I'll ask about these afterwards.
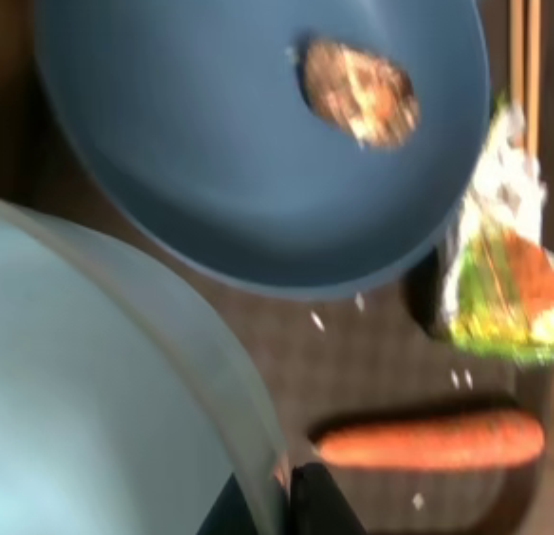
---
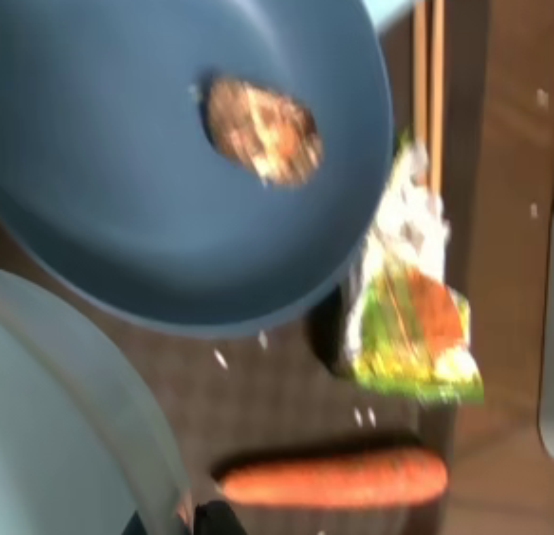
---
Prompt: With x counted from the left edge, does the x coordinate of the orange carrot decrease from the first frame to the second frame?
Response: yes

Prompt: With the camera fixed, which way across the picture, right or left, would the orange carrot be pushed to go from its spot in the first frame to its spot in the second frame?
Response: left

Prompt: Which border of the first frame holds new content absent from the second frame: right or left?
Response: left

